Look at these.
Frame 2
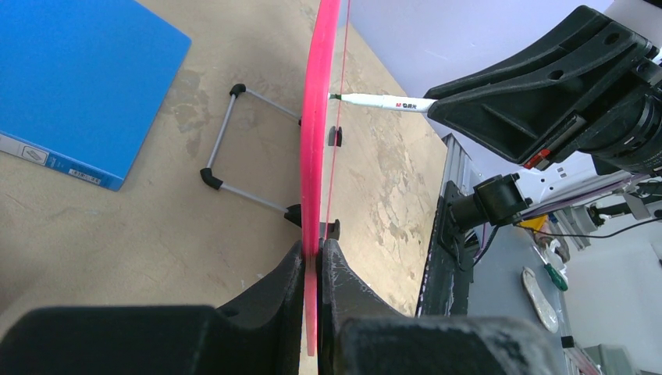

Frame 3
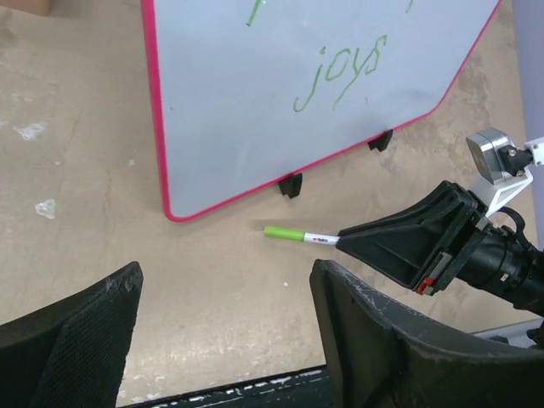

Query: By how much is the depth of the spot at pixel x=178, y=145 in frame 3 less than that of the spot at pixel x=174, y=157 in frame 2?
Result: 0.061m
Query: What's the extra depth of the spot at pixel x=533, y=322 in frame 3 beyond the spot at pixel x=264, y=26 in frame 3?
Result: 0.391m
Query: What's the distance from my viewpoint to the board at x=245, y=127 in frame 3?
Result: 0.301m
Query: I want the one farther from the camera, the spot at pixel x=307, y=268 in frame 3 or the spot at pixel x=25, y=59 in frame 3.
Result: the spot at pixel x=307, y=268 in frame 3
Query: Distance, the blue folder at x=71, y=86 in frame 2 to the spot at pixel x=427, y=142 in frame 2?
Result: 0.665m
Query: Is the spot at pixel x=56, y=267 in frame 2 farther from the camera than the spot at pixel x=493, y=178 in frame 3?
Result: nope
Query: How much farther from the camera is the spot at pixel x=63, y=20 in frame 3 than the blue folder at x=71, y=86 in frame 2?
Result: 0.056m
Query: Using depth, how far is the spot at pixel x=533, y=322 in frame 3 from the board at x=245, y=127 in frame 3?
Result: 0.631m
